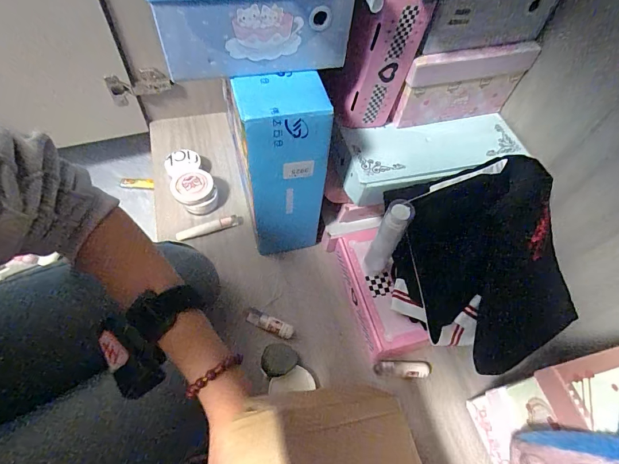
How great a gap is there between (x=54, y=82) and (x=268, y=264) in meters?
0.506

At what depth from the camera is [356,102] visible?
0.503 meters

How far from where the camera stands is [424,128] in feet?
1.822

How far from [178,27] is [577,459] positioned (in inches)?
20.86

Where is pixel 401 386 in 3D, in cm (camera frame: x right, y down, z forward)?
(13.8, 23.2, 55.1)

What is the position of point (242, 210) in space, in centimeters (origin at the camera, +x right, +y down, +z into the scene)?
(-12.0, -3.9, 65.8)

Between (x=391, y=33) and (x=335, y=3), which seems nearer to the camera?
(x=335, y=3)

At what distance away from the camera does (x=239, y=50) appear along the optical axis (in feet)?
1.278

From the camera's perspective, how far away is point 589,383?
1.134 ft

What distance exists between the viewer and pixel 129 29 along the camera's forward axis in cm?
59.2

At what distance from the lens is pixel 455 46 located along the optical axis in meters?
0.461

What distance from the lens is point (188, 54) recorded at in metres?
0.376

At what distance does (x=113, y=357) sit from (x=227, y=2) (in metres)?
0.333

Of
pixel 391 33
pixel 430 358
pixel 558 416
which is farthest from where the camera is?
pixel 430 358

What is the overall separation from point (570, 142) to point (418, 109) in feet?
0.674

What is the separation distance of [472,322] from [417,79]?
1.066ft

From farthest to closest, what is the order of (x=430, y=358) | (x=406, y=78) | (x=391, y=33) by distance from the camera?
(x=430, y=358) > (x=406, y=78) > (x=391, y=33)

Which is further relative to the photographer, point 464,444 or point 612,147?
point 464,444

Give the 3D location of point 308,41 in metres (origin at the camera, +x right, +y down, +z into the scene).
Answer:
(-0.002, -0.206, 0.397)

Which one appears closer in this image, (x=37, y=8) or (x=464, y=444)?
(x=464, y=444)

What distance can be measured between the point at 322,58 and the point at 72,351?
42.7 centimetres

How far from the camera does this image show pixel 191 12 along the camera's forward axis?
34.3 centimetres

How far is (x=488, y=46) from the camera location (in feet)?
1.568
